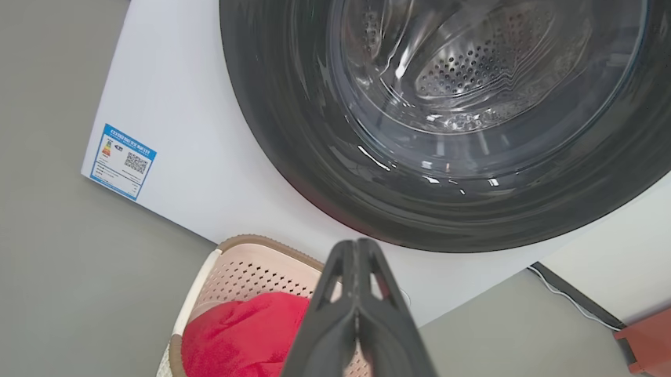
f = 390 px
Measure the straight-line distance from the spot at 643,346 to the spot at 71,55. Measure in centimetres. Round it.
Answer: I'd say 192 cm.
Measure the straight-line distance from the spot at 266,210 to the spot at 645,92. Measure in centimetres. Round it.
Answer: I'd say 47 cm.
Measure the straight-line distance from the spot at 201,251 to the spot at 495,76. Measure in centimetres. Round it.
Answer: I'd say 50 cm.
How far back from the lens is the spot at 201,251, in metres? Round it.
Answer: Close to 0.62 m.
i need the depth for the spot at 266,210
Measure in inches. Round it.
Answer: It's 22 in away.
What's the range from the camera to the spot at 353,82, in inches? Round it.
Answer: It's roughly 17 in from the lens.
